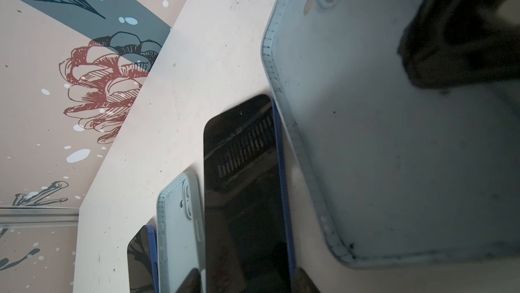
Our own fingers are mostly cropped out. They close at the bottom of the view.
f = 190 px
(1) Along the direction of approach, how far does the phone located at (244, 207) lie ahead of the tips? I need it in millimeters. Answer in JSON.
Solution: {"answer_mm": 51}
